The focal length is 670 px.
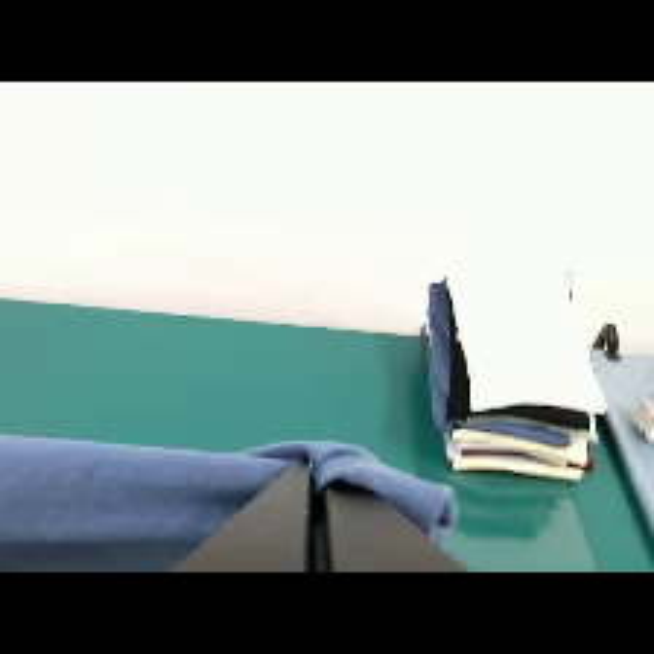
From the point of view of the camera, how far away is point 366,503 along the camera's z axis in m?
0.132

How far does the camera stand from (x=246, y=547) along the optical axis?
11.1 centimetres

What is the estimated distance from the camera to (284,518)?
12.3 centimetres

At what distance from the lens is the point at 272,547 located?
0.111 m
